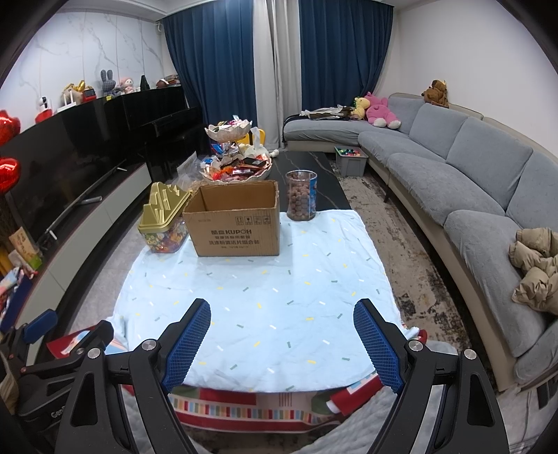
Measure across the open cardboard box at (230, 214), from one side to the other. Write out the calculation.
Physical size ≈ 20.7 cm
Opposite edges: (230, 183), (232, 256)
Apparent size = √((232 − 230)² + (256 − 183)²) = 73 px
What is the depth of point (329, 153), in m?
2.042
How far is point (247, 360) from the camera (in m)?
0.354
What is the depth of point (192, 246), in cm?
61.2
